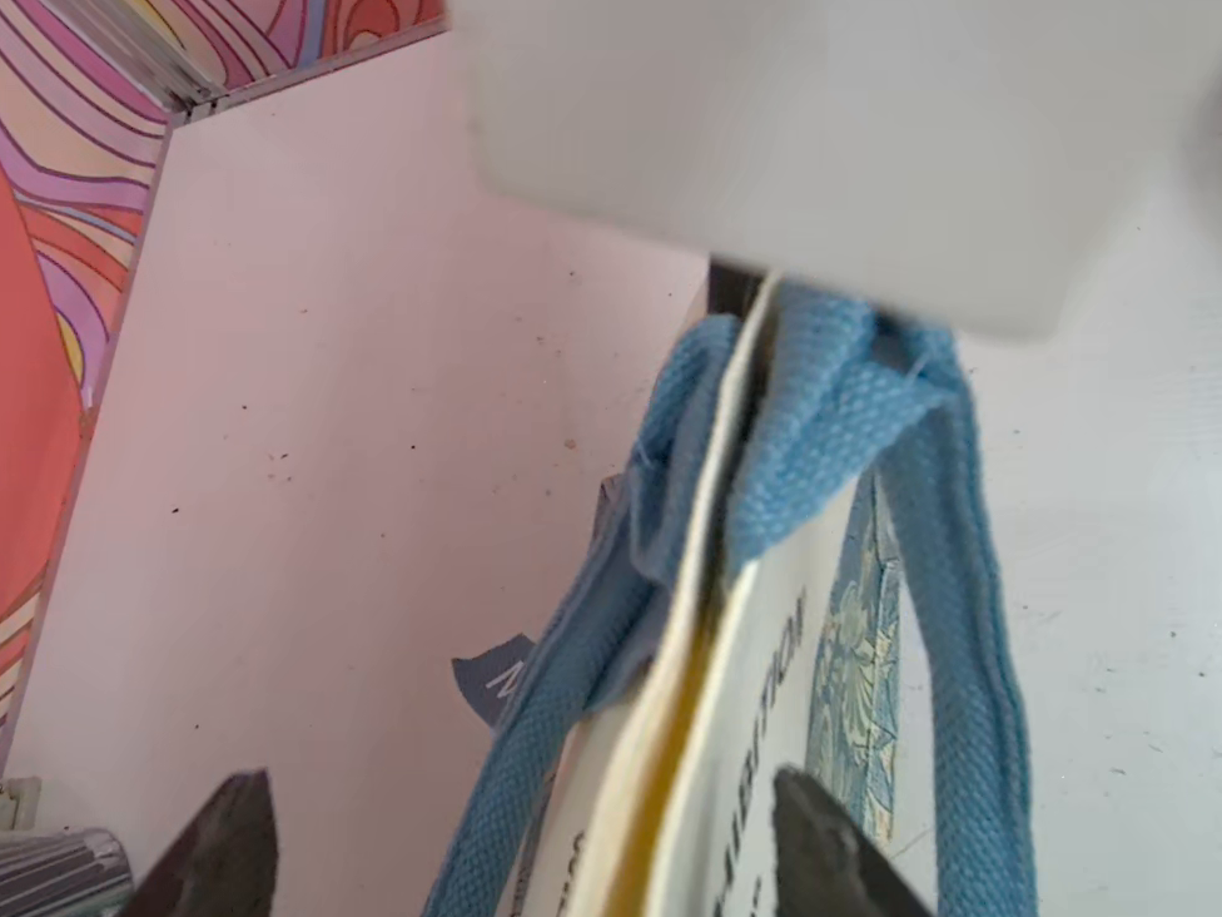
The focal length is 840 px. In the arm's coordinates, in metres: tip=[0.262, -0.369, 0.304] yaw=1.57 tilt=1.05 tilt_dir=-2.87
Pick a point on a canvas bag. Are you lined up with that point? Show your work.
Canvas bag: pixel (795, 514)
Going straight down, the gripper lands at: (838, 851)
Offset right in the picture ≈ 0.035 m (as if seen from straight overhead; perspective puts the point's pixel left of the landing spot)
Offset up in the picture ≈ 0.029 m
Picture right, in the arm's axes = (cos(yaw), sin(yaw)) = (cos(1.57), sin(1.57)) = (0.001, 1.000)
Picture up, in the arm's axes = (-sin(yaw), cos(yaw)) = (-1.000, 0.001)
Move = offset right × picture right + offset up × picture up = 0.035 × (0.001, 1.000) + 0.029 × (-1.000, 0.001) = (-0.029, 0.035) m
New position = tip + move = (0.262, -0.369) + (-0.029, 0.035) = (0.233, -0.334) m
Distance to move = √((-0.029)² + 0.035²) = 0.045 m
Lined up (within 0.02 m)? 0.045 ≥ 0.02, so no
